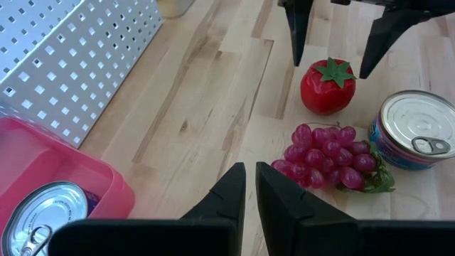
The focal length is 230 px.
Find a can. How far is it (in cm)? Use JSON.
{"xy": [59, 203], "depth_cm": 24.4}
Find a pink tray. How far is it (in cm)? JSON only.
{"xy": [40, 161], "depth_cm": 30.9}
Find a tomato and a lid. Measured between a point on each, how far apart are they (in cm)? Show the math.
Tomato: pixel (328, 85), depth ≈ 26.3 cm
Lid: pixel (417, 114), depth ≈ 25.3 cm
Gap across the image ≈ 10.1 cm
Depth gap = 26.3 − 25.3 = 1.0 cm
Distance = √(gap across the image² + depth gap²) = √(10.1² + 1.0²) = 10.1 cm
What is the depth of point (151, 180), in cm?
28.2
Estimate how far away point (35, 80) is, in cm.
24.1
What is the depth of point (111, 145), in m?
0.313
